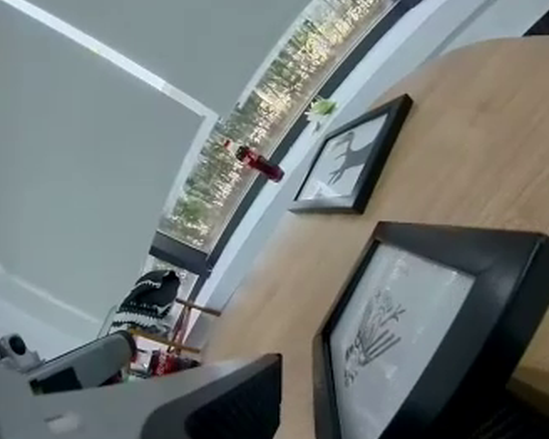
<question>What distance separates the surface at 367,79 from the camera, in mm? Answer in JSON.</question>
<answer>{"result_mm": 698}</answer>
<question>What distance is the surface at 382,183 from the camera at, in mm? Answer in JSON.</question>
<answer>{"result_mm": 232}</answer>
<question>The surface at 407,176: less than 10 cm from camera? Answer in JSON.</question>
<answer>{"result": false}</answer>
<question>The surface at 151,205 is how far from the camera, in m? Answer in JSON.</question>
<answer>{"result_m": 1.266}</answer>
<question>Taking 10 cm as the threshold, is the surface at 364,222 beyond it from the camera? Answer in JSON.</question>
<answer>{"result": true}</answer>
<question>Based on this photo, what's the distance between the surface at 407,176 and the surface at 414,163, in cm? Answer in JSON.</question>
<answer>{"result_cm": 1.5}</answer>
